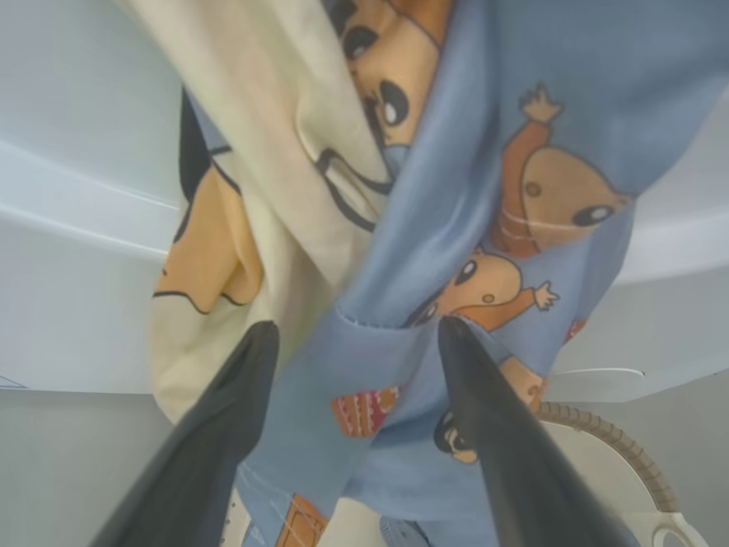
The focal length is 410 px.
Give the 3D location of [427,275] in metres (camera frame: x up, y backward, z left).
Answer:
(-0.001, -0.090, -0.014)

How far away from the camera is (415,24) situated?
7.3 centimetres

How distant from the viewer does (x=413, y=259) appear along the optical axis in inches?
3.48

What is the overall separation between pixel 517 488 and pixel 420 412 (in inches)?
2.09

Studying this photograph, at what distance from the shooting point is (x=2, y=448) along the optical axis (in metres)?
0.287

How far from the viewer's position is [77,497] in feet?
0.928

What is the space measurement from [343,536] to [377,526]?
25mm

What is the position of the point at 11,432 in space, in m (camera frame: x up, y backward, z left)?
(-0.116, -0.292, 0.255)

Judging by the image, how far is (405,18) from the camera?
0.242 ft

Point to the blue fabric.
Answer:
[420, 219]

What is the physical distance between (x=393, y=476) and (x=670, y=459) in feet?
1.269

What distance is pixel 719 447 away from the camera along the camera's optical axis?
394 millimetres

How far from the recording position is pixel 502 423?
0.074 metres

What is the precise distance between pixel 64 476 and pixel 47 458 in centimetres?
1.9

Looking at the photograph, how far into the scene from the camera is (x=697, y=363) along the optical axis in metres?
0.255
